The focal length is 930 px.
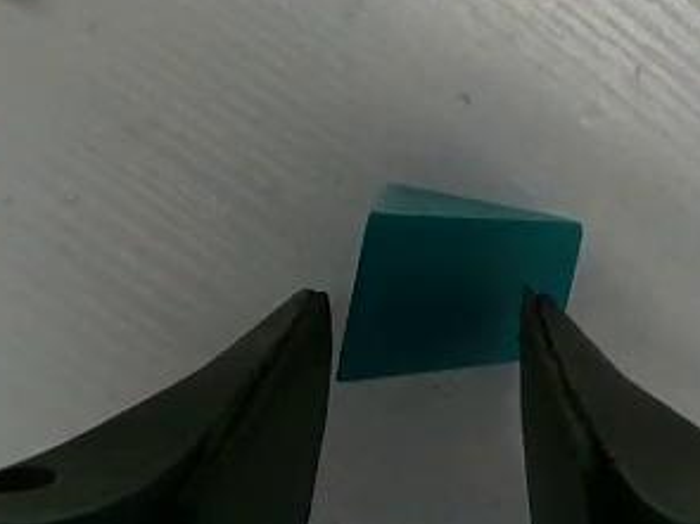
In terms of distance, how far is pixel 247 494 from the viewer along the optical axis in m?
0.096

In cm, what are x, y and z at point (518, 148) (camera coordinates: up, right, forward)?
(2.0, 2.9, 15.9)

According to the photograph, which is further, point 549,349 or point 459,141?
point 459,141

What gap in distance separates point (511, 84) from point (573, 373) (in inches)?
2.64

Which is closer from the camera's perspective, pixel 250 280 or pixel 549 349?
pixel 549 349

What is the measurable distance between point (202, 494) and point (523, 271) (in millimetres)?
85

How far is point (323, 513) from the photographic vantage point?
0.178 m

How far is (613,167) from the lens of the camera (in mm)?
157

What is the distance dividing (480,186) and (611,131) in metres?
0.025

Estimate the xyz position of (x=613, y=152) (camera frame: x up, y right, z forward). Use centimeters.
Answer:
(1.9, 4.6, 15.7)

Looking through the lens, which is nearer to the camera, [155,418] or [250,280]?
[155,418]

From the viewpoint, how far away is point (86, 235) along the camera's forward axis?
172mm

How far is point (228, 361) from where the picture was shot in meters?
0.114

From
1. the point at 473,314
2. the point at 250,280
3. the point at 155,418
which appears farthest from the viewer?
the point at 250,280

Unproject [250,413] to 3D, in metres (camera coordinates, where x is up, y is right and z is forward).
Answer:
(-0.015, -0.010, 0.098)

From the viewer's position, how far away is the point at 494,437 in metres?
0.170

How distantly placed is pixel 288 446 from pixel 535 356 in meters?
0.034

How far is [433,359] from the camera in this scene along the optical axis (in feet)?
0.474

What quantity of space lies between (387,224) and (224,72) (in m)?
0.049

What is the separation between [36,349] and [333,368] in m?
0.055

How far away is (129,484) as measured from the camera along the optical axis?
77mm

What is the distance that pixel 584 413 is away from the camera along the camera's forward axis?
0.093 meters

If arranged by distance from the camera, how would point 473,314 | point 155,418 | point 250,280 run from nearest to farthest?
point 155,418 → point 473,314 → point 250,280
